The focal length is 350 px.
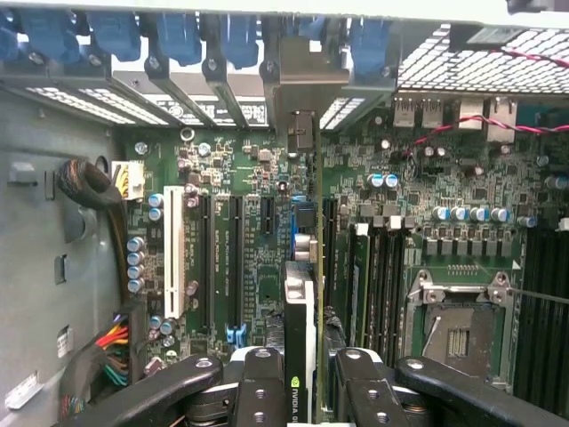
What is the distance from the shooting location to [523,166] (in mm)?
236

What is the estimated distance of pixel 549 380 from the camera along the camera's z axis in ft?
0.81

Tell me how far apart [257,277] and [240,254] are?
21mm

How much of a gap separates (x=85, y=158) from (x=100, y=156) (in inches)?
0.71

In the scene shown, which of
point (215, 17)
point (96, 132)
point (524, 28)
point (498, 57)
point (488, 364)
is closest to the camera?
point (524, 28)

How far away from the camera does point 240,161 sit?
0.765 feet

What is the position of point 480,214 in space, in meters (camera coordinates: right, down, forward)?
(0.130, -0.002, 0.230)

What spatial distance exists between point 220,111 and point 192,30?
8.0 cm

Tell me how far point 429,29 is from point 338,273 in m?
0.16

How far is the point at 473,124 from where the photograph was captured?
204mm

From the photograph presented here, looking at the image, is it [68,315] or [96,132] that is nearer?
[68,315]

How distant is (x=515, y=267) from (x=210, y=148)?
0.741ft

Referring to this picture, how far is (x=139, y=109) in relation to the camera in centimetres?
17.7

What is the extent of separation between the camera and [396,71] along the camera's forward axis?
0.12 metres

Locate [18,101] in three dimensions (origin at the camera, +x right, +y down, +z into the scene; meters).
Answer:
(-0.111, -0.049, 0.145)

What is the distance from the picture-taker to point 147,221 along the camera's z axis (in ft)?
0.77

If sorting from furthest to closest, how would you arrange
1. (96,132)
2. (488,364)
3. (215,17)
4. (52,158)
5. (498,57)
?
1. (488,364)
2. (96,132)
3. (52,158)
4. (498,57)
5. (215,17)

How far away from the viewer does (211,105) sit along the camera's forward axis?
172 mm

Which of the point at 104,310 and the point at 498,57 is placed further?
the point at 104,310

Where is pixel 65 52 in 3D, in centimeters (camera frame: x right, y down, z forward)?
(-7.2, -5.4, 11.3)

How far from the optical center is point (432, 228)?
9.40 inches

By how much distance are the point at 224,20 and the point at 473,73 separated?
0.412ft

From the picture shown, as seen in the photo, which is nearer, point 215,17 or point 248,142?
point 215,17
